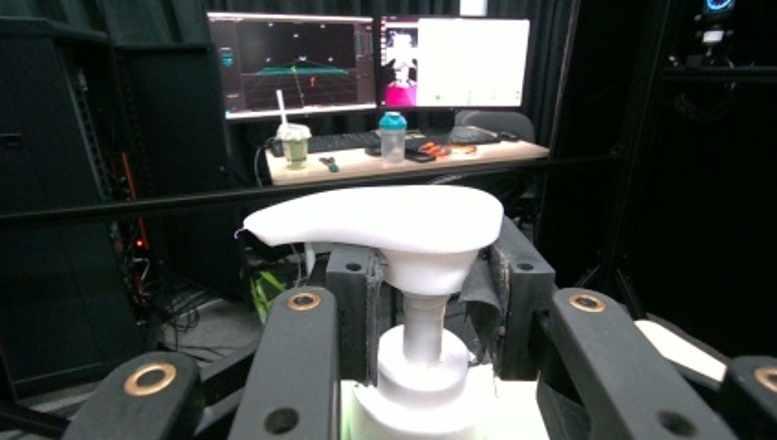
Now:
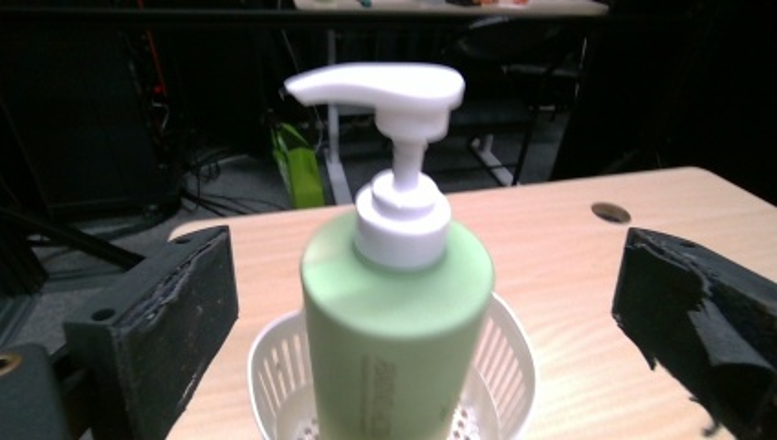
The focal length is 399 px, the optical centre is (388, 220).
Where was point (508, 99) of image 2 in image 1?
hidden
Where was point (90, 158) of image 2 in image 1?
[65, 327]
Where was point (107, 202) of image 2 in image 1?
[78, 370]
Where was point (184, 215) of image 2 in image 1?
hidden
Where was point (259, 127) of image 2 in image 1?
[238, 273]
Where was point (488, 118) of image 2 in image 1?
hidden
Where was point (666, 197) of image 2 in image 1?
hidden
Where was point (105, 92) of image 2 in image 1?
[87, 262]
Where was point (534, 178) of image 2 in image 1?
hidden
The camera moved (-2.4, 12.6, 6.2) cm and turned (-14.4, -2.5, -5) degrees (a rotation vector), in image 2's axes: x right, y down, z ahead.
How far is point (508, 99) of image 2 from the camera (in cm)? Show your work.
In image 1: hidden, so can't triangulate
Depth ≈ 144.3 cm
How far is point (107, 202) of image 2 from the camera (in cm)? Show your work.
In image 1: (78, 370)
Lens distortion: small
Corrected for the turn = (78, 370) rotated by (14.4, 2.5, 5) degrees = (113, 237)
Parallax in y = 237 - 202 = 35 px
Pixels from centre = 237 - 220 = 17 px
Depth = (focal length · move down - pixels from centre · move ahead) / parallax = (399 · 12.6 - 17 · 6.2) / 35 = (5027.4 - 105.4) / 35 = 4922 / 35 = 140.6 cm
